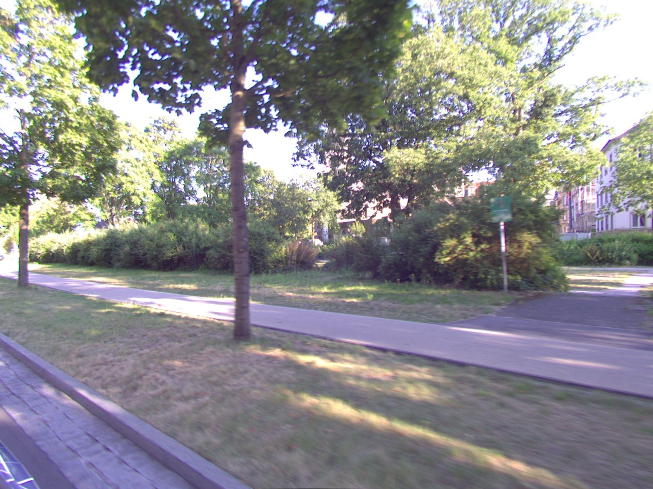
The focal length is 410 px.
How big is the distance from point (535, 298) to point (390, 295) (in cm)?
294

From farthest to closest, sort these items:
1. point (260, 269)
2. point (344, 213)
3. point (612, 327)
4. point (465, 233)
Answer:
point (344, 213) → point (260, 269) → point (465, 233) → point (612, 327)

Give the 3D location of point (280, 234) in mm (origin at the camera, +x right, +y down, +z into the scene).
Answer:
(-1718, -373, 15144)

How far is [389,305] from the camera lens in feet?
28.0

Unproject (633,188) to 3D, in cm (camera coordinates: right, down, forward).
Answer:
(2638, -465, 3575)

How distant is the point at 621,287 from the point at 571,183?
24787mm

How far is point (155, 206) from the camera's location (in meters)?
60.7

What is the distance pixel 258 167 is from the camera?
68.9 m

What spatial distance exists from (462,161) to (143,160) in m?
50.1

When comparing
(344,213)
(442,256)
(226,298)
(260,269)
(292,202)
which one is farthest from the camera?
(292,202)

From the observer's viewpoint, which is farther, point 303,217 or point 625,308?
point 303,217

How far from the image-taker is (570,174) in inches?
1324

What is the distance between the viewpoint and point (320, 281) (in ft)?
42.4

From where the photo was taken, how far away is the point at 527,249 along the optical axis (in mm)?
9069

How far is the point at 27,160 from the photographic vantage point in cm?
1225

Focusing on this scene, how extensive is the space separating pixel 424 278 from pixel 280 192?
5928cm

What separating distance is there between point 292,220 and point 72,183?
1934 inches

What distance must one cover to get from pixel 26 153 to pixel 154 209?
2006 inches

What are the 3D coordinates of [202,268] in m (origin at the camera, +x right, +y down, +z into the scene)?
(-5.43, 1.03, 17.60)

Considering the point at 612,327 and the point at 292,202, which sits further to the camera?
the point at 292,202

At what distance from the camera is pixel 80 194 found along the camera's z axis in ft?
40.8

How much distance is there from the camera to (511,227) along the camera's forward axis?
350 inches

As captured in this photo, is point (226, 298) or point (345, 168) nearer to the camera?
point (226, 298)
